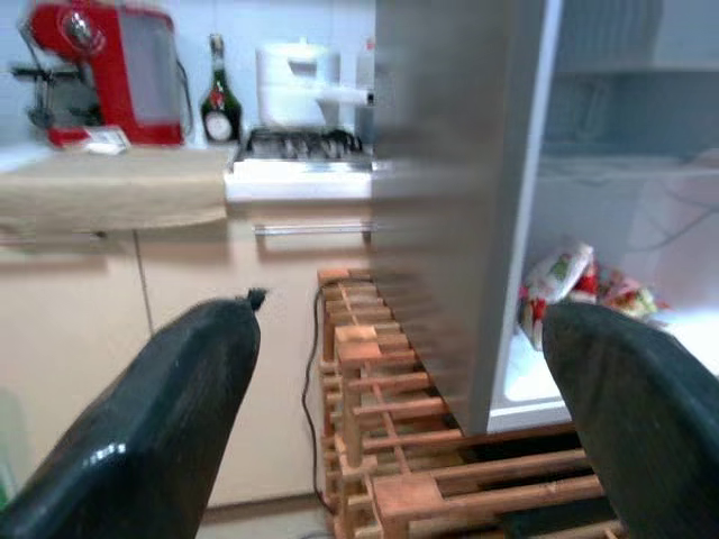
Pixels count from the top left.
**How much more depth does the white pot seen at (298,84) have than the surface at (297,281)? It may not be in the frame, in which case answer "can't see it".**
approx. 5.7 inches

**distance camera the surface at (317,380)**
approx. 35.4 inches

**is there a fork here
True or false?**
false

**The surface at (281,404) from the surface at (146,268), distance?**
approx. 14.6 inches

